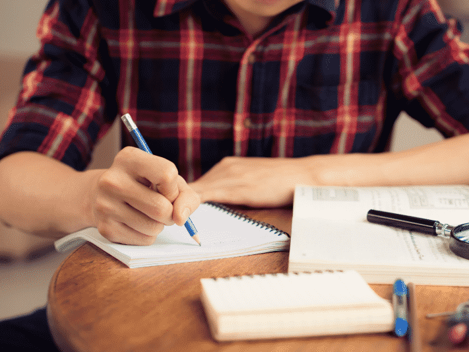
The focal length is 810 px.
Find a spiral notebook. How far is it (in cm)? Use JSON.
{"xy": [181, 245], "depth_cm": 71.8}
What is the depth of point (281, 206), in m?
0.888
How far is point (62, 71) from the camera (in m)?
1.057
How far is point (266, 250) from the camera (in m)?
0.714
